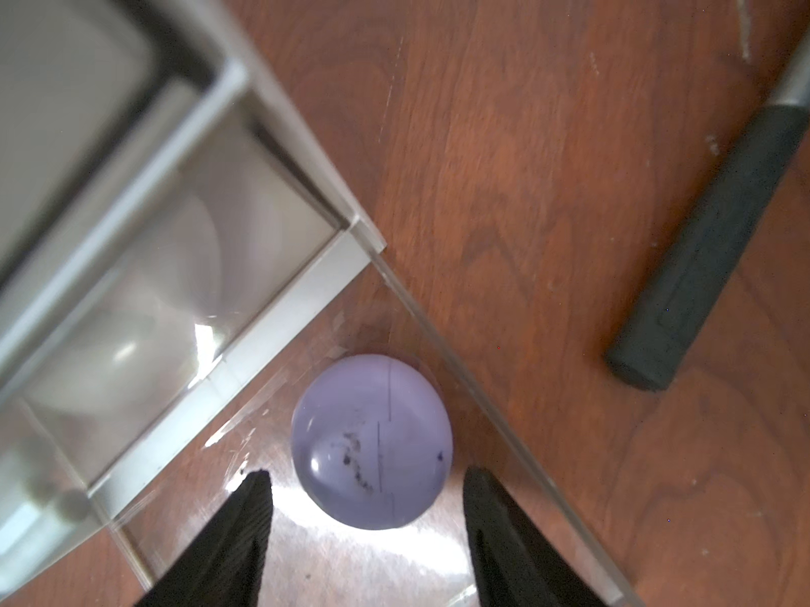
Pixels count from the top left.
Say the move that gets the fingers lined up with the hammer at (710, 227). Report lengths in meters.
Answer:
right 0.098, then up 0.061
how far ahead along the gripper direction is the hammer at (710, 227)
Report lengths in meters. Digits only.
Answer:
0.036
